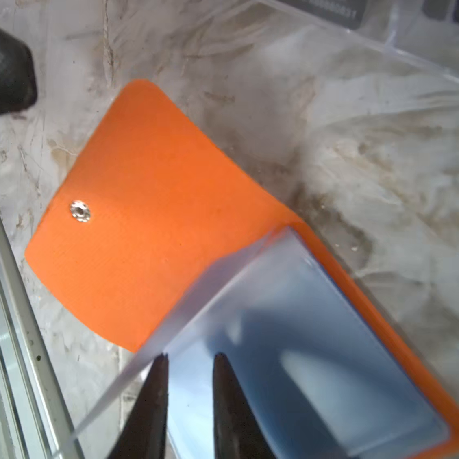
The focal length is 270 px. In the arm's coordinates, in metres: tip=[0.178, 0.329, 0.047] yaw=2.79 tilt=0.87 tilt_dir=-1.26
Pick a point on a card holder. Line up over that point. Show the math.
Card holder: at (151, 208)
Going straight down, the gripper lands at: (228, 348)
Error right in the image ~ -0.009 m
Error up in the image ~ 0.052 m
Image right, in the arm's axes = (cos(yaw), sin(yaw)) = (cos(2.79), sin(2.79)) = (-0.939, 0.344)
Image up, in the arm's axes = (-sin(yaw), cos(yaw)) = (-0.344, -0.939)
Move = error right * image right + error up * image up = -0.009 * (-0.939, 0.344) + 0.052 * (-0.344, -0.939) = (-0.009, -0.052) m
New position = tip + move = (0.178, 0.329) + (-0.009, -0.052) = (0.169, 0.277) m
Distance to move = sqrt((-0.009)**2 + (-0.052)**2) = 0.053 m
Lined up to begin with (within 0.02 m)? 0.053 >= 0.02, so no
